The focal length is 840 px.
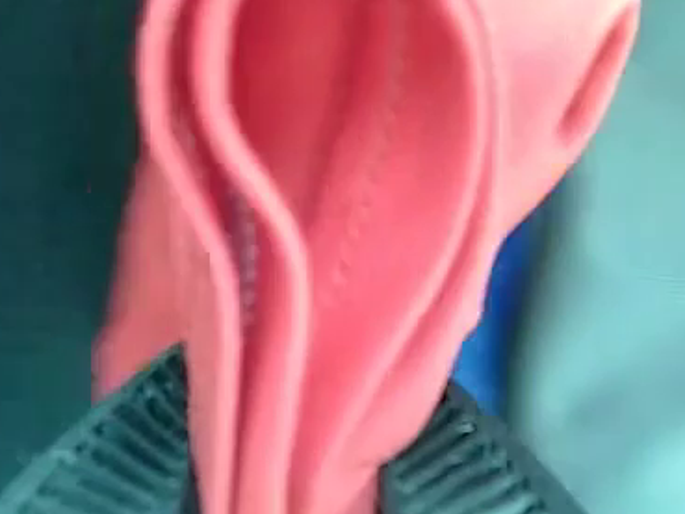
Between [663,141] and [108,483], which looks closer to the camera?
[108,483]

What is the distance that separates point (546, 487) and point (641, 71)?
134 mm

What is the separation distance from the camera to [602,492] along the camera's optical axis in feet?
0.645

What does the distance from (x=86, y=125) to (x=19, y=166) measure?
0.023 metres

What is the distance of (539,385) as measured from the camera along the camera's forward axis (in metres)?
0.200

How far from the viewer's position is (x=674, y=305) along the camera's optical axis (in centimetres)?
19.5

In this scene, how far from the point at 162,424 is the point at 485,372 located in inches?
5.13

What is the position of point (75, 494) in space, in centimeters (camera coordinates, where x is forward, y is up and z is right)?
(9.2, -2.5, -2.9)

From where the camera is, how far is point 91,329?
25.5cm

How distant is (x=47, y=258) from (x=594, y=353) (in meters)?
0.157

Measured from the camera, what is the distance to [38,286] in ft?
0.827

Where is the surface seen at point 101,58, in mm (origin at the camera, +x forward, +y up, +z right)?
(245, 59, -71)

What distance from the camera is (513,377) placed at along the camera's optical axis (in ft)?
0.681

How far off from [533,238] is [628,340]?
0.032 m

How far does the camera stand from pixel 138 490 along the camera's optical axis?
0.306ft

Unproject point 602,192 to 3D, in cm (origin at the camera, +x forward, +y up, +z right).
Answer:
(19.5, 1.5, 6.0)

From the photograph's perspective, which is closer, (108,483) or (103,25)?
(108,483)

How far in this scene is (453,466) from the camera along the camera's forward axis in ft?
0.318

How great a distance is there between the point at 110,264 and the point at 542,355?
12.9 cm

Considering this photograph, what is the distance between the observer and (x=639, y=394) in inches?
7.72
